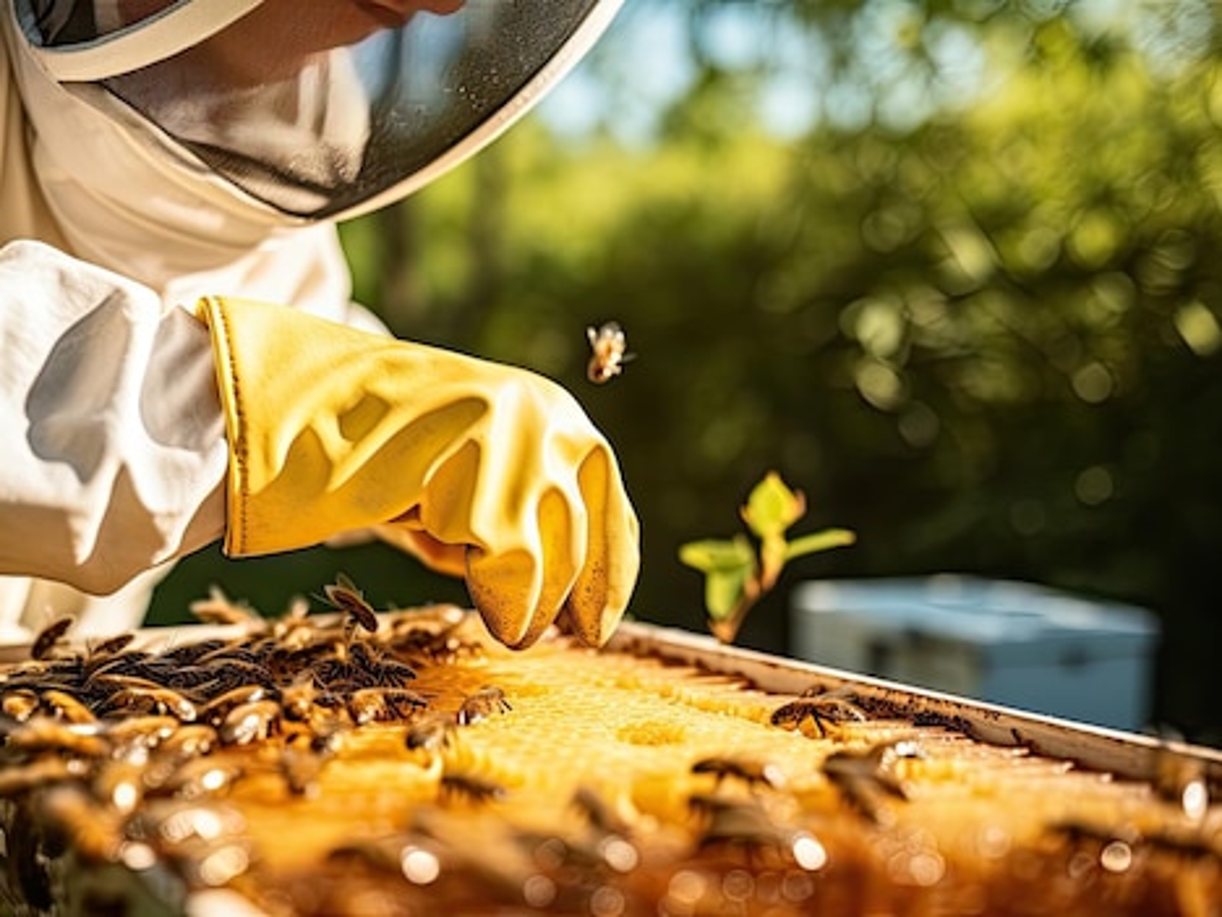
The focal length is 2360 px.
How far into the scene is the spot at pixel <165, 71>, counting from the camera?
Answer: 120.2 centimeters
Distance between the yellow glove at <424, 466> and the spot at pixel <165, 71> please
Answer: 27.1 centimeters
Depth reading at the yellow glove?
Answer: 107.9 centimeters
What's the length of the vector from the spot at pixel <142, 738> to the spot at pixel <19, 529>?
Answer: 13.9 centimeters
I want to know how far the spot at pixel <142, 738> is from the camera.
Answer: 96.0 centimeters
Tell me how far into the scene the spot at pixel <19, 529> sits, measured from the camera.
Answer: 104.9 centimeters
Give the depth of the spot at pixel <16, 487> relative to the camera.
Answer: 104.0 centimeters
